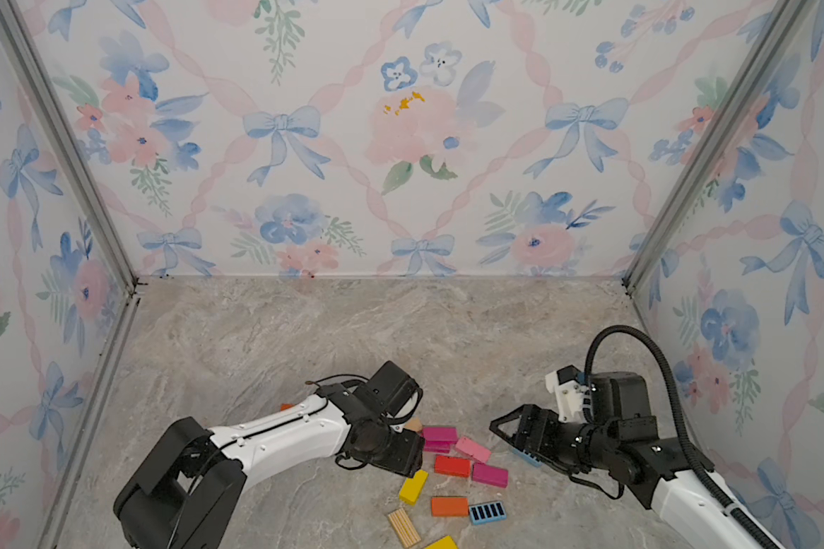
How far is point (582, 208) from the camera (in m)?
1.128
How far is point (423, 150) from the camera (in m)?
1.028
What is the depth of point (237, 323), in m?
1.157
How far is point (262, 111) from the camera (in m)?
0.966
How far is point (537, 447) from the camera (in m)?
0.719
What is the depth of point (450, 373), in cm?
107.6
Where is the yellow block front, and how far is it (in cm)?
(446, 548), 85.2 cm
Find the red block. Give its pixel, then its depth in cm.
(447, 465), 94.6 cm
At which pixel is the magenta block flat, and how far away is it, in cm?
(483, 472), 93.5 cm
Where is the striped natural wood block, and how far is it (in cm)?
(405, 531), 86.1 cm
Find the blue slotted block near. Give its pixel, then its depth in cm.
(493, 511), 88.2 cm
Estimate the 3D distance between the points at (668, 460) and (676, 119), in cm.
71.4
